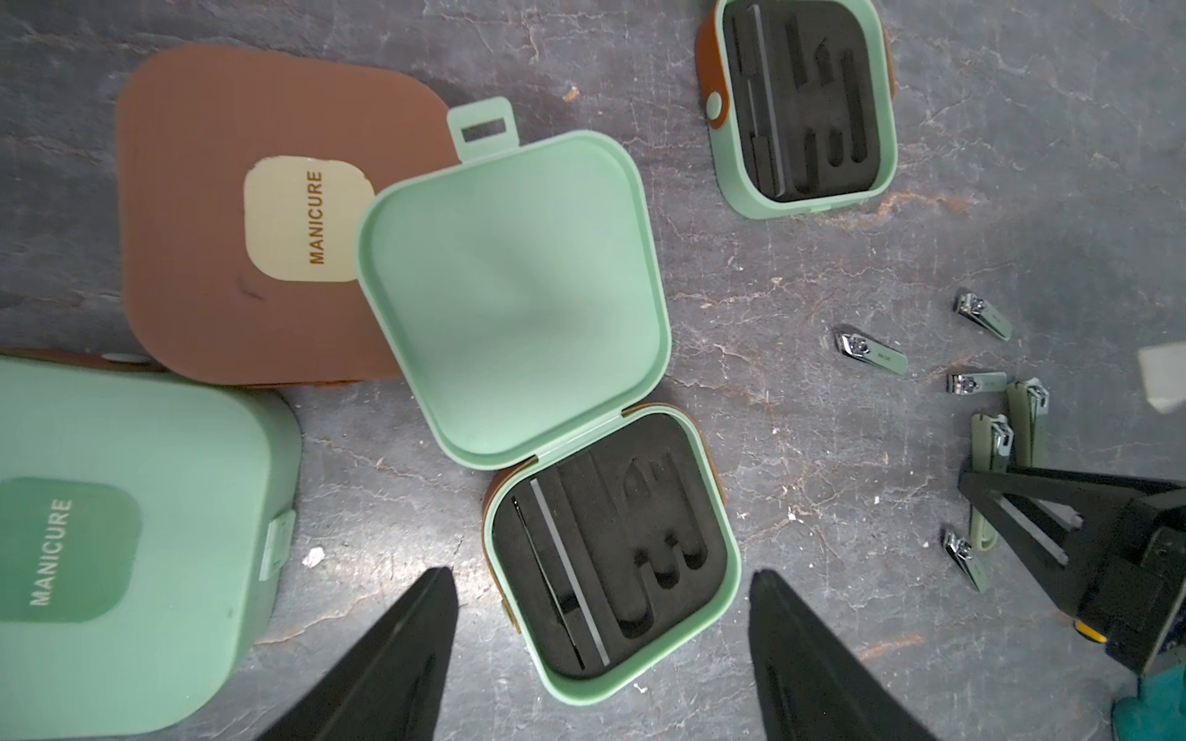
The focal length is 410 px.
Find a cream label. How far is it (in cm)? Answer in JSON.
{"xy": [309, 218], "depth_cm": 14.4}
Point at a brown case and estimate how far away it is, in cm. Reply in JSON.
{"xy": [210, 147], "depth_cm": 13.5}
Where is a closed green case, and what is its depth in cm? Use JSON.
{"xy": [166, 450], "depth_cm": 13.2}
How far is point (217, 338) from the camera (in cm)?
13.6
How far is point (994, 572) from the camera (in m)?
0.286
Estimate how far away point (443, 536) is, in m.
0.184
